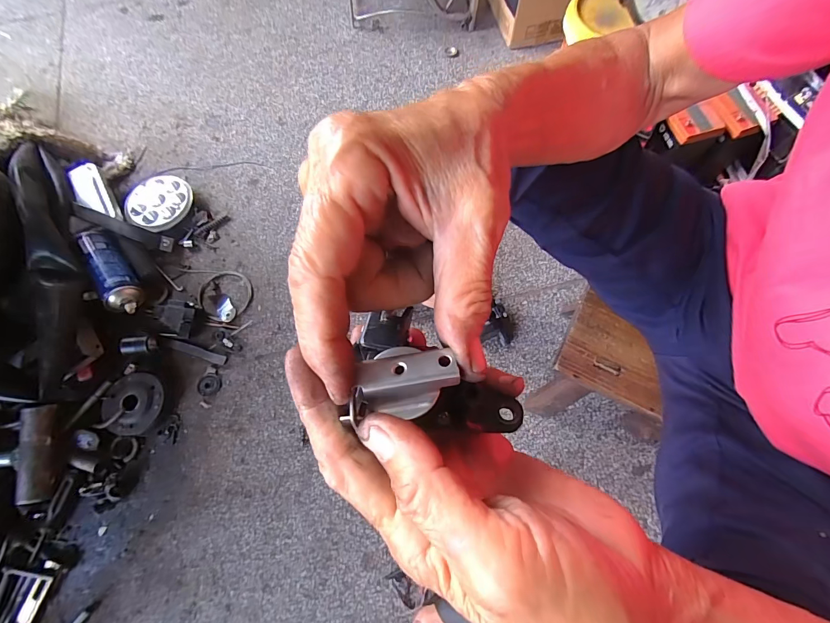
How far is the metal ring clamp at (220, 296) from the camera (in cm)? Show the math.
Opposite edges: (197, 296), (254, 296)
Actual size ~ 11.3 cm
Apparent size = 254 - 197 = 57 px
Focal length ~ 370 px
Depth = focal length * actual size / apparent size = 370 * 11.3 / 57 = 73.4 cm
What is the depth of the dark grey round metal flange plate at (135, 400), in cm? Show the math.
Opposite edges: (101, 403), (164, 403)
Actual size ~ 10.8 cm
Apparent size = 164 - 101 = 63 px
Depth = focal length * actual size / apparent size = 370 * 10.8 / 63 = 63.4 cm
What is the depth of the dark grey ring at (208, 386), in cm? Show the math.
Opposite edges: (196, 385), (222, 385)
Actual size ~ 4.6 cm
Apparent size = 222 - 196 = 26 px
Depth = focal length * actual size / apparent size = 370 * 4.6 / 26 = 65.5 cm
